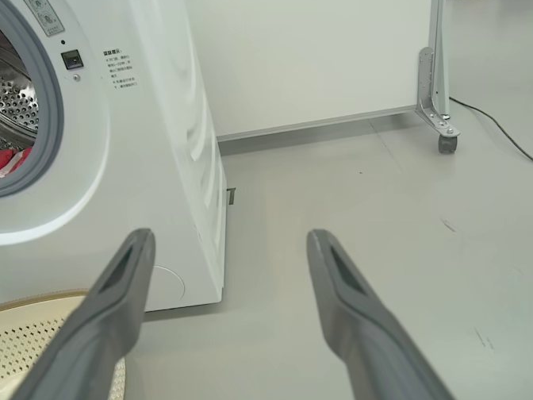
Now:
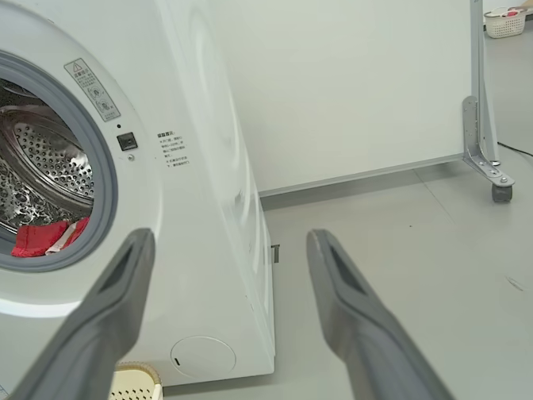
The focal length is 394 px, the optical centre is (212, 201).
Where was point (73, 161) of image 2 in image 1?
[22, 92]
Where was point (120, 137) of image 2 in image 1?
[65, 55]
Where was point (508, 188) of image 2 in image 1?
[453, 139]
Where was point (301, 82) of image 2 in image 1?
[263, 23]
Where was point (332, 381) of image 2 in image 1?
[275, 309]
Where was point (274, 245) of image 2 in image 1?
[230, 188]
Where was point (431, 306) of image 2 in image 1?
[372, 245]
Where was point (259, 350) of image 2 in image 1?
[208, 282]
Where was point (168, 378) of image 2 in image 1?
hidden
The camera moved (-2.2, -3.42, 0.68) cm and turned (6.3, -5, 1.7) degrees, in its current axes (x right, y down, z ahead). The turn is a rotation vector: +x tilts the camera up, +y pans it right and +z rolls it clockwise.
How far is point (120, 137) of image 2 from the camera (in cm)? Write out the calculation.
Same point in image 1: (65, 55)
Lens distortion: small
With the camera's turn undone = (65, 55) rotated by (-6.3, 5, -1.7) degrees = (104, 109)
Disparity in y = 109 - 137 = -28 px
Pixels from centre = 109 - 201 = -92 px
Depth = (focal length * move down - pixels from centre * move ahead) / disparity = (394 * (-3.42) - (-92) * 0.68) / (-28) = (-1347.48 - (-62.56)) / (-28) = -1284.92 / (-28) = 45.9 cm
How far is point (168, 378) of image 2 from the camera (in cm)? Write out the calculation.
Same point in image 1: hidden, so can't triangulate
Estimated depth ≈ 62.9 cm
